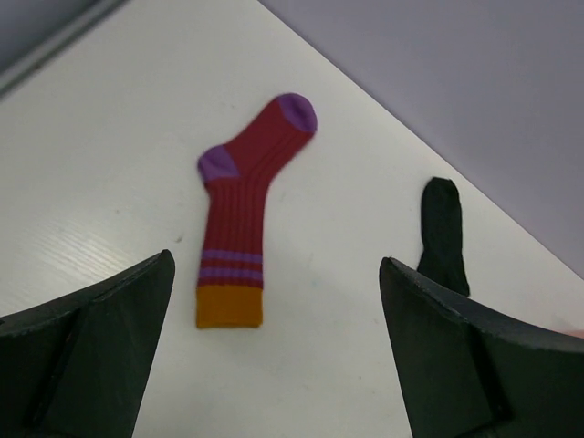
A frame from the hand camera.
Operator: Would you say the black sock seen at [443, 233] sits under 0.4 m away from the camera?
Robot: nope
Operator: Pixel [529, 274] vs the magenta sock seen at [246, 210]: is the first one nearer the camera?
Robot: nope
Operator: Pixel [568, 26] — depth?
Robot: 41.7 cm
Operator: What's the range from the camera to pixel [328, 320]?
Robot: 45.0 cm
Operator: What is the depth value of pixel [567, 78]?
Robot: 45.9 cm
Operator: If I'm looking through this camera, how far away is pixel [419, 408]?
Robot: 10.4 cm
